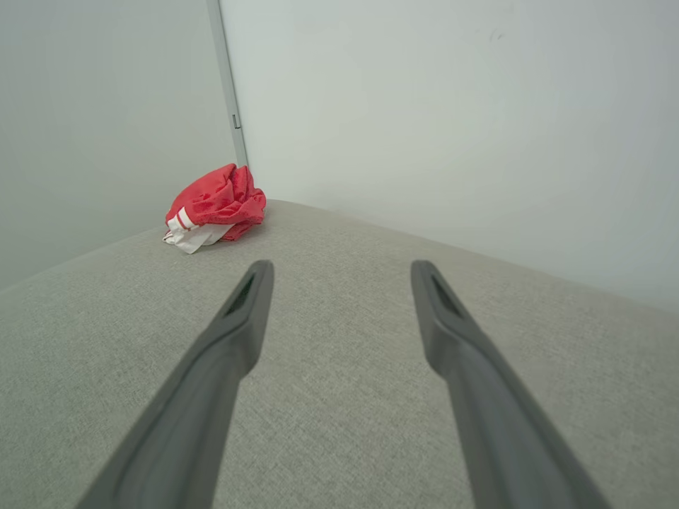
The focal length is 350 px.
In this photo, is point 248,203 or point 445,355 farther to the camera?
point 248,203

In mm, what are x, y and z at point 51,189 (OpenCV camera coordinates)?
(-568, -129, 661)

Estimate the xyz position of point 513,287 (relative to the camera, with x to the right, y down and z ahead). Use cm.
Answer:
(18.3, 3.4, 36.1)

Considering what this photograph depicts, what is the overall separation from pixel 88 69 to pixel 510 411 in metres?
0.877

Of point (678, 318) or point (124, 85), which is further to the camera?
point (124, 85)

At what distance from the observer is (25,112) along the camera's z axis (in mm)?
596

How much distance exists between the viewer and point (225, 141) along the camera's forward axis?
920mm

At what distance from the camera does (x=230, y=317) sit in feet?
0.280

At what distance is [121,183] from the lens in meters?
0.755

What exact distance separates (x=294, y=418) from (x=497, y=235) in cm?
47.9

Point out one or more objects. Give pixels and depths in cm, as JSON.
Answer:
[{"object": "garment", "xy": [213, 206], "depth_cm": 44.1}]

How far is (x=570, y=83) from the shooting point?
44.0 cm

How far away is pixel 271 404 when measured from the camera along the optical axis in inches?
9.48

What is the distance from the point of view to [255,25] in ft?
2.502

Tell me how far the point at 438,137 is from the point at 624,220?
0.964 ft

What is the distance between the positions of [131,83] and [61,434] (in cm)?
72.6

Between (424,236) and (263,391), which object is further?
(424,236)

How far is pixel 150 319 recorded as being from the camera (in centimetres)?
32.9
